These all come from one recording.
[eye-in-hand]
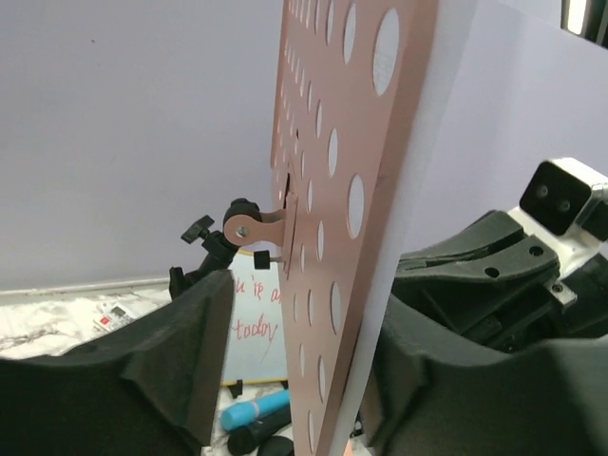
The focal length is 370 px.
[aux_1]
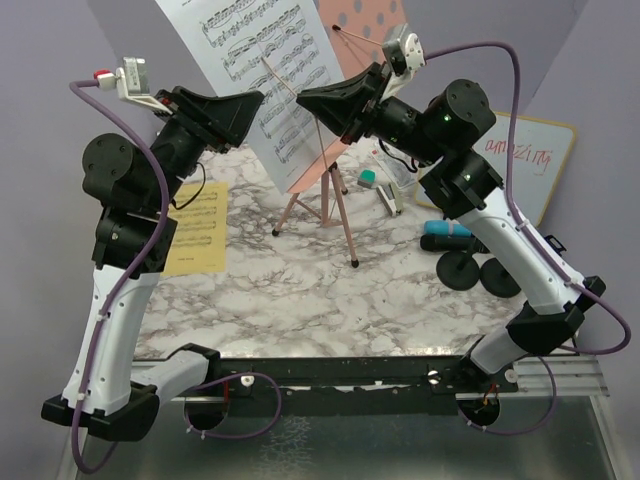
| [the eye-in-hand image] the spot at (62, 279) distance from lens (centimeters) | 74.8 |
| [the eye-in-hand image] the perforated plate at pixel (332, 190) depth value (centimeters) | 12.0 |
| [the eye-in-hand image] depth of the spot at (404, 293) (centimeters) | 20.9 |
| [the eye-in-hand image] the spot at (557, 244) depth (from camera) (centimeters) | 24.1 |
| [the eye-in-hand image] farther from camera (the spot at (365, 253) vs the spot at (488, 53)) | spot at (488, 53) |
